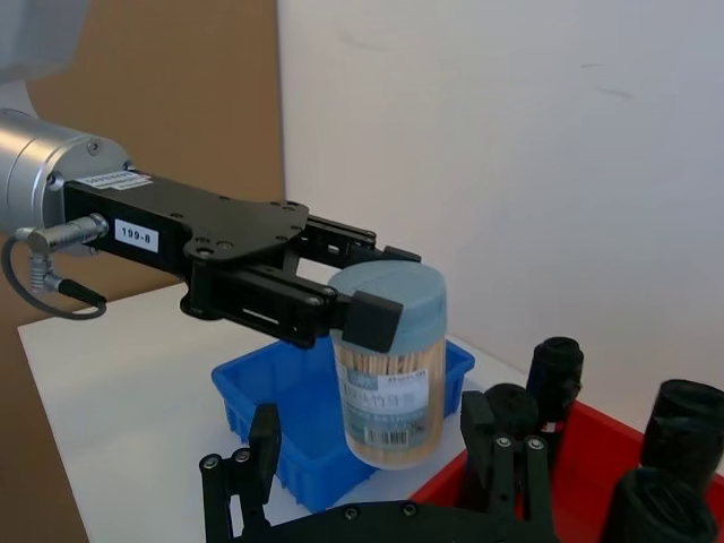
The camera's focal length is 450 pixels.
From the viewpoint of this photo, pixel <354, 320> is 0.16 metres away.
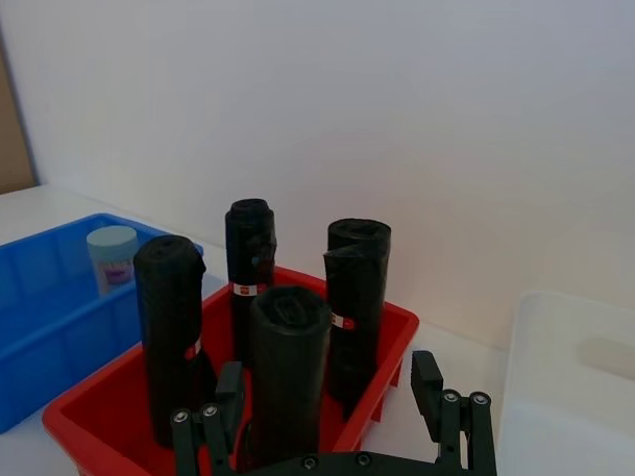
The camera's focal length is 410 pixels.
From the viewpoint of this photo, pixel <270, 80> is 0.47 metres away.
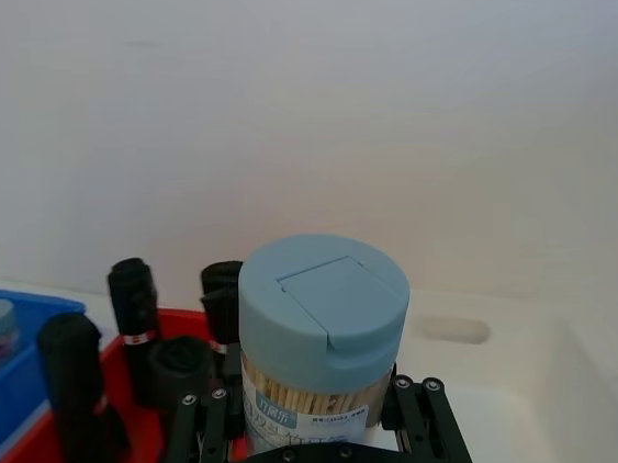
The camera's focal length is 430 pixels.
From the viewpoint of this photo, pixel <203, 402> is 0.14 metres away.
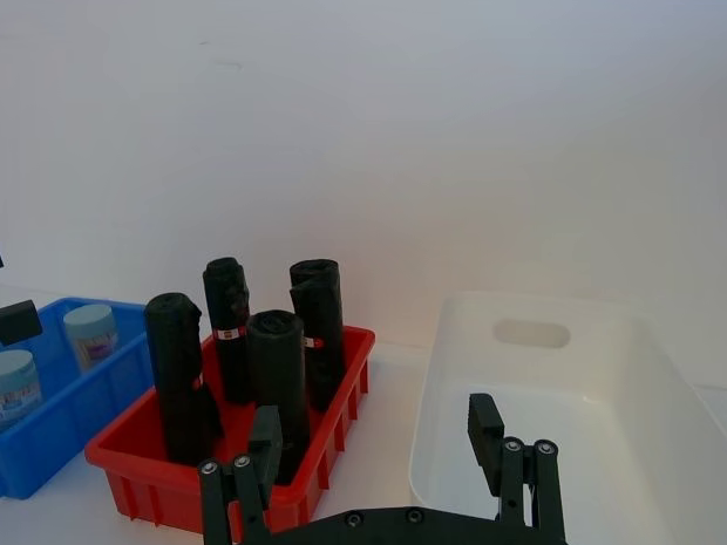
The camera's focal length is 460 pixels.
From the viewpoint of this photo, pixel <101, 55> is 0.59 metres away.
